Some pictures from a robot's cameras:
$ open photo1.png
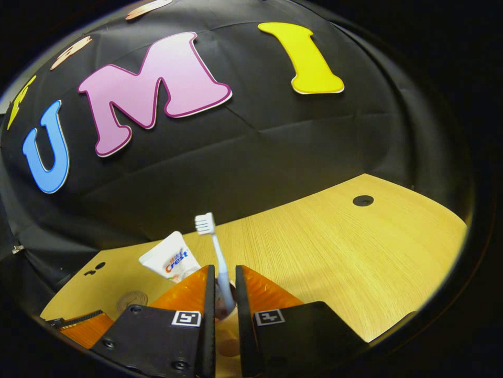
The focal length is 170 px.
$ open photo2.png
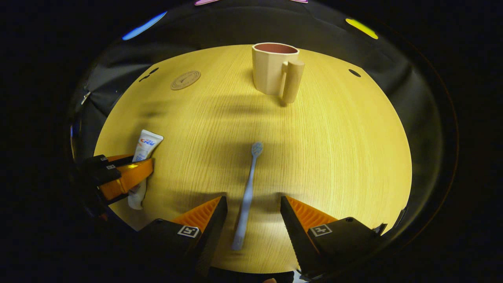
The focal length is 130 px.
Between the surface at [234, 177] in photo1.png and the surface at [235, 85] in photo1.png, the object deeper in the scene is the surface at [234, 177] in photo1.png.
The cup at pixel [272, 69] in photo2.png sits 6in from the camera.
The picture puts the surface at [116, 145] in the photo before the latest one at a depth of 11in.
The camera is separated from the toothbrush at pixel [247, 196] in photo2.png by 6in.
